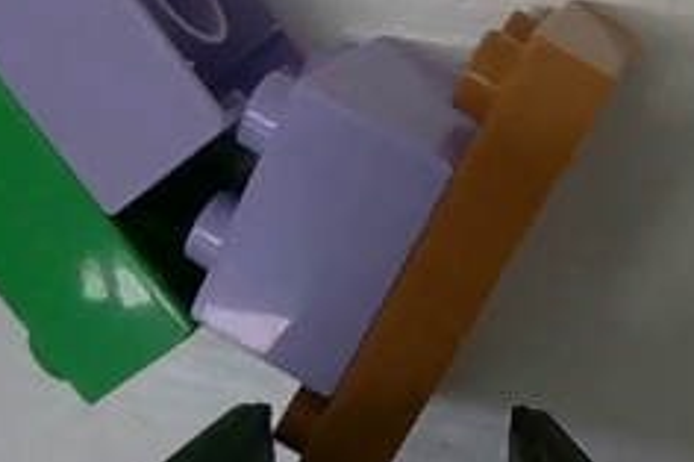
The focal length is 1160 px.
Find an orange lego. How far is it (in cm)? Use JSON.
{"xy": [539, 77], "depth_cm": 11.3}
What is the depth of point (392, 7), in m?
0.146
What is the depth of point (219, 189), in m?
0.138
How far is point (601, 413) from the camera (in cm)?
15.9
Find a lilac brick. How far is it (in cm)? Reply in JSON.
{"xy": [363, 136], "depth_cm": 11.9}
